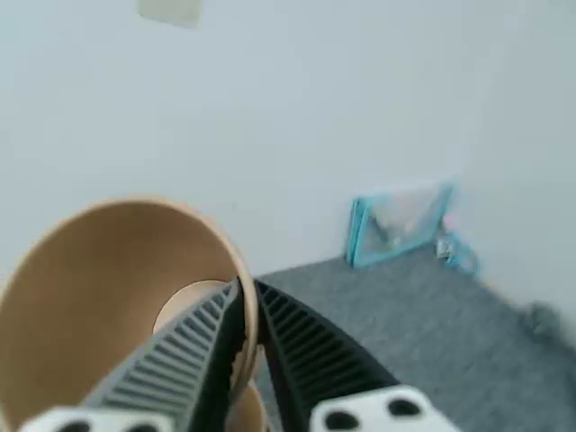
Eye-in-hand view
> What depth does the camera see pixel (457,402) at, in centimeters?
It's 40.5 cm away.
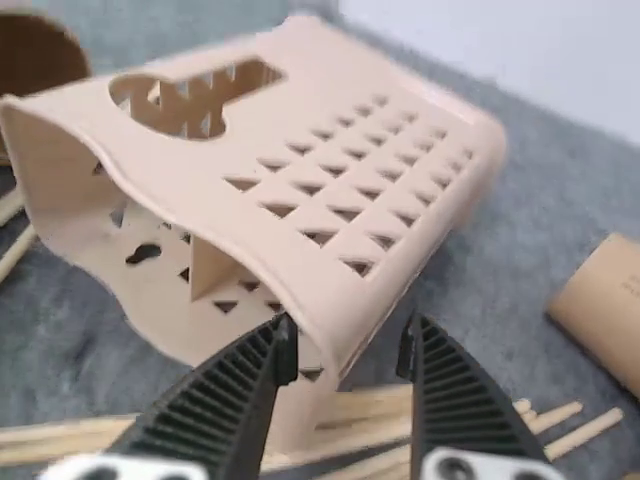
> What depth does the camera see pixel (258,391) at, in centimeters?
It's 9.8 cm away.
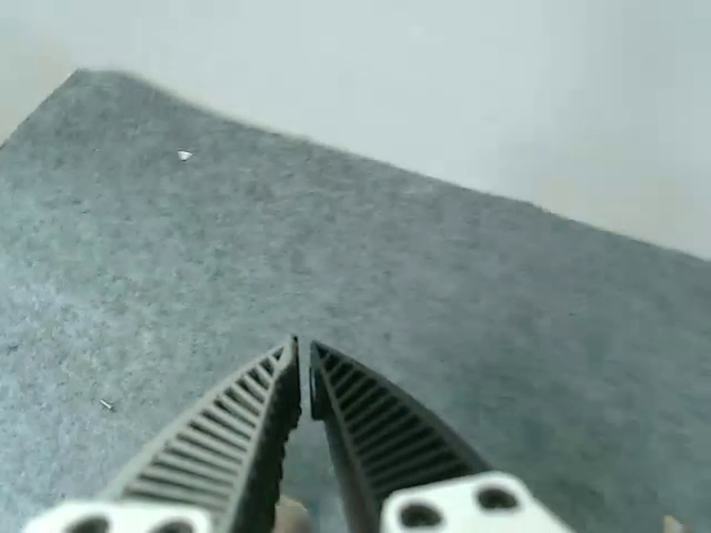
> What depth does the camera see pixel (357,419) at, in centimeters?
It's 9.7 cm away.
